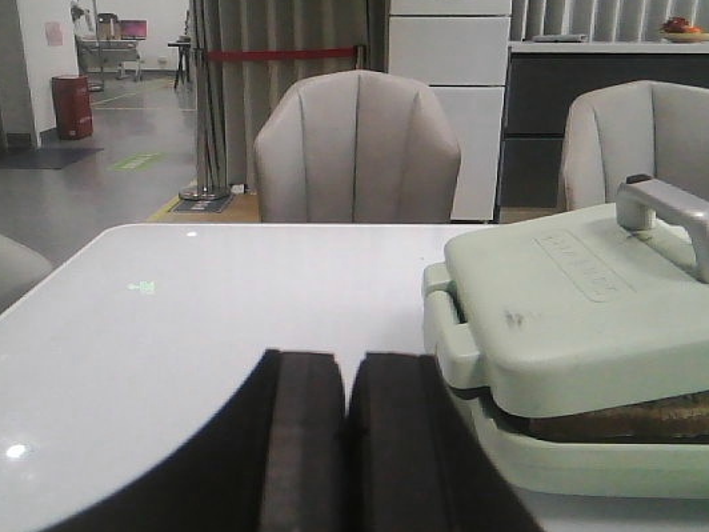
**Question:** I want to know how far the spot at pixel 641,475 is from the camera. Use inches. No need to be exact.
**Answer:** Roughly 14 in from the viewpoint.

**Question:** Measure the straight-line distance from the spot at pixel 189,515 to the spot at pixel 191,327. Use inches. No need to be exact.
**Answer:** The distance is about 22 in.

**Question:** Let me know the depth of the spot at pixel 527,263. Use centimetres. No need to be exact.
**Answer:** I'd estimate 46 cm.

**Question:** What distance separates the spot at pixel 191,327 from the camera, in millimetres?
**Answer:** It's 618 mm away.

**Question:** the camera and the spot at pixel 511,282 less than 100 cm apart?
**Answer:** yep

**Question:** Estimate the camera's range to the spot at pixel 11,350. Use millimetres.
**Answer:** Depth: 572 mm.

